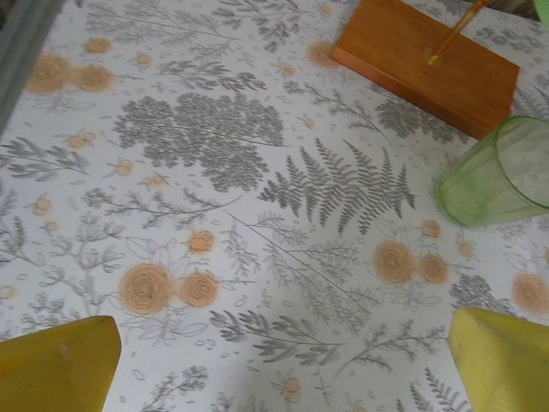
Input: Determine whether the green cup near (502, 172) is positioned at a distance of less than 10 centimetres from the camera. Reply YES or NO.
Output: NO
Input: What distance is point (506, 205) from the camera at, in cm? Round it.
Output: 27
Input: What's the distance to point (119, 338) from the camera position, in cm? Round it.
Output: 10
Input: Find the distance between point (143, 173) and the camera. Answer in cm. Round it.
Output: 29
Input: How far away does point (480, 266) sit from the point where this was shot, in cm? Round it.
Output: 33
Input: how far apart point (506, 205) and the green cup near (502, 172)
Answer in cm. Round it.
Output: 3
